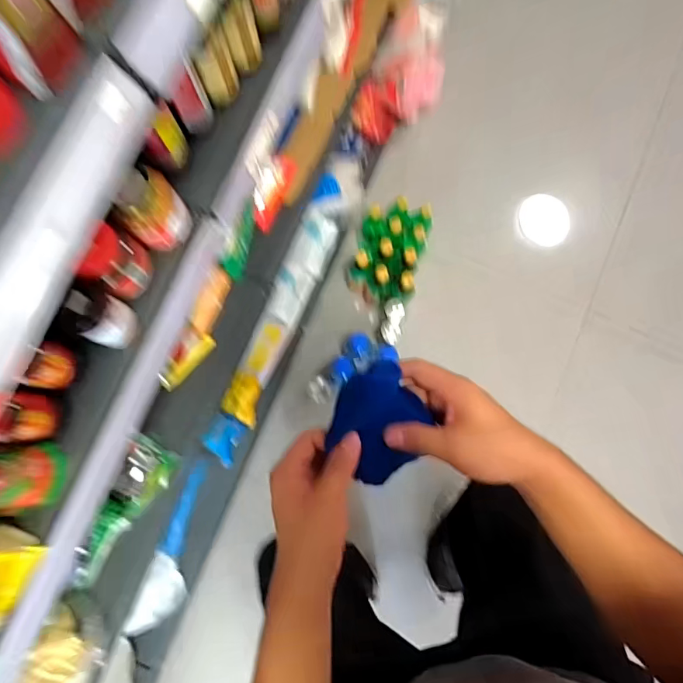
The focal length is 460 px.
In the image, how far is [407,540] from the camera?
3.762ft

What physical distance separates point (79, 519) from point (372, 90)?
3.557ft

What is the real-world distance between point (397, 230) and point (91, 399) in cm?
76.0

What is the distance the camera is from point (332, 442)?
15.35 inches

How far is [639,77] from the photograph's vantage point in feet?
4.776

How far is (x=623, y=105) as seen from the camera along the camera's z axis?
1.532 meters

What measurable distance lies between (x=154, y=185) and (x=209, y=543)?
0.883m

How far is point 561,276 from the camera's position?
4.054 ft

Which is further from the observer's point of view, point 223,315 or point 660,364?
point 660,364

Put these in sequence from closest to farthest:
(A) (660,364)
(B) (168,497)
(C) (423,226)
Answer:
(B) (168,497) < (C) (423,226) < (A) (660,364)

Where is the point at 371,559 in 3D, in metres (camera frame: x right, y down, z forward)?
(0.075, 0.549, 1.152)

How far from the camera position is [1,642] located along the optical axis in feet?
1.796

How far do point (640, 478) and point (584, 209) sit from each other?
1.047m

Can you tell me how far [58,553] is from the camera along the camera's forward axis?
577 millimetres

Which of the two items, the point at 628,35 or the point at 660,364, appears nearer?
the point at 660,364

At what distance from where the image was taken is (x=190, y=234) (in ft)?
2.072

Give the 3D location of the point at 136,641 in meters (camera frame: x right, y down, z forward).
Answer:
(-0.453, 0.661, 1.007)

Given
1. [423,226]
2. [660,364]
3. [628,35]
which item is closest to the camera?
[423,226]

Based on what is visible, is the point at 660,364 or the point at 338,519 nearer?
the point at 338,519

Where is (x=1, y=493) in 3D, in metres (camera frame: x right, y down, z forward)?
(-0.380, 0.169, 0.509)

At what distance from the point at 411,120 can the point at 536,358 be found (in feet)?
2.459

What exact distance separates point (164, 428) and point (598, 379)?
4.292 feet

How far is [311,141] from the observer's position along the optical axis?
95.2 cm
